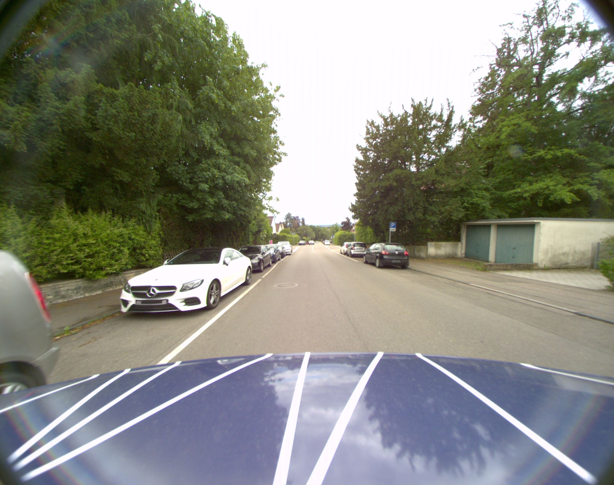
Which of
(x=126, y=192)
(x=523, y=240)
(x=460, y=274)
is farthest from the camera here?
(x=523, y=240)

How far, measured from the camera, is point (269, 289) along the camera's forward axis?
765cm

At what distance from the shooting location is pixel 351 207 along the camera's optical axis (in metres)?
23.0

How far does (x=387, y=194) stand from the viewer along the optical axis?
18480 mm

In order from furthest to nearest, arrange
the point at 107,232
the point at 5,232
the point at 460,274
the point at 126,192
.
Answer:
the point at 460,274 > the point at 126,192 > the point at 107,232 > the point at 5,232

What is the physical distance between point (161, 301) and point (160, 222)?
223 inches

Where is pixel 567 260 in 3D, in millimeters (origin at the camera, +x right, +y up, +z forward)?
(12525, -768, 10425)

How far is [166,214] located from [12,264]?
4853mm

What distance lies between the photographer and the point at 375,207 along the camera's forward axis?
60.2ft

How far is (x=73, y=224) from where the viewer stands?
19.0ft

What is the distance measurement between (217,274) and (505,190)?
1988 centimetres

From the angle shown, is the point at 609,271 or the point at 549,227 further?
the point at 549,227

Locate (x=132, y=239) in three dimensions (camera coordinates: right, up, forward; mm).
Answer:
(-6002, 176, 7369)

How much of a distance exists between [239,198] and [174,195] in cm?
305

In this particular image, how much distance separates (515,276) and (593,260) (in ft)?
14.6

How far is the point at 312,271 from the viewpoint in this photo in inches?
465

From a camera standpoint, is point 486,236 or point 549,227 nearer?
point 549,227

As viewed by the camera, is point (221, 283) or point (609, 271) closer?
point (221, 283)

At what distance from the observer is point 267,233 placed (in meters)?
29.3

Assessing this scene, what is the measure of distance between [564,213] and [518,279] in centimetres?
994

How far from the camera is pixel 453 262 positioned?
1451cm

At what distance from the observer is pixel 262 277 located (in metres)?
10.3

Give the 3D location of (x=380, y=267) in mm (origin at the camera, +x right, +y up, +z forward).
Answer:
(4056, -1260, 12171)
